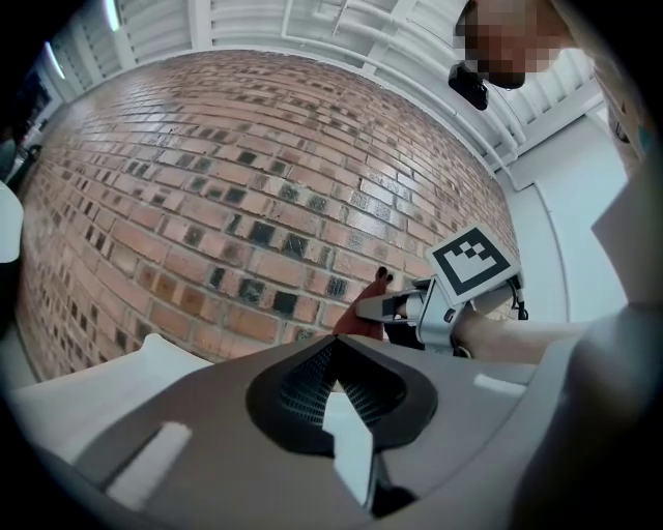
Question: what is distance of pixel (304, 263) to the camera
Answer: 33.0cm

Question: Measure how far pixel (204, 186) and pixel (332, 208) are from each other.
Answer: 32.1cm

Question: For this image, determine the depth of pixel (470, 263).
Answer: 10.5cm

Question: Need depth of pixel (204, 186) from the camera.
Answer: 29.1cm

